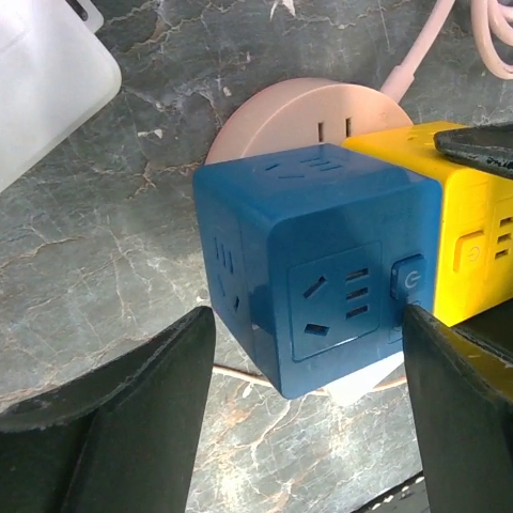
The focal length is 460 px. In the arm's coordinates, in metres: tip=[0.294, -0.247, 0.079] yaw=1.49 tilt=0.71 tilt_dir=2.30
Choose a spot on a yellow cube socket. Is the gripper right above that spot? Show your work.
Yellow cube socket: at (498, 211)
Where the gripper would land: (305, 315)
Error right in the image ~ 0.065 m
Error up in the image ~ 0.029 m
Image right, in the arm's axes = (cos(yaw), sin(yaw)) = (cos(1.49), sin(1.49)) = (0.081, 0.997)
Image up, in the arm's axes = (-sin(yaw), cos(yaw)) = (-0.997, 0.081)
Move = error right * image right + error up * image up = 0.065 * (0.081, 0.997) + 0.029 * (-0.997, 0.081) = (-0.024, 0.067) m
Goal = tip + move = (0.294, -0.247) + (-0.024, 0.067) = (0.270, -0.180) m
Length of the move = sqrt((-0.024)**2 + 0.067**2) = 0.071 m
Lined up (within 0.02 m)? 0.071 >= 0.02, so no
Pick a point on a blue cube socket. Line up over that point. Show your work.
Blue cube socket: at (319, 218)
Where the gripper would land: (305, 315)
Error right in the image ~ -0.007 m, after correcting for the viewing angle (in raw pixels, the point is right of the landing spot)
Error up in the image ~ 0.040 m
Image right, in the arm's axes = (cos(yaw), sin(yaw)) = (cos(1.49), sin(1.49)) = (0.081, 0.997)
Image up, in the arm's axes = (-sin(yaw), cos(yaw)) = (-0.997, 0.081)
Move = error right * image right + error up * image up = -0.007 * (0.081, 0.997) + 0.040 * (-0.997, 0.081) = (-0.040, -0.004) m
Goal = tip + move = (0.294, -0.247) + (-0.040, -0.004) = (0.254, -0.251) m
Length of the move = sqrt((-0.040)**2 + (-0.004)**2) = 0.040 m
Already lined up (within 0.02 m)? 0.040 >= 0.02, so no
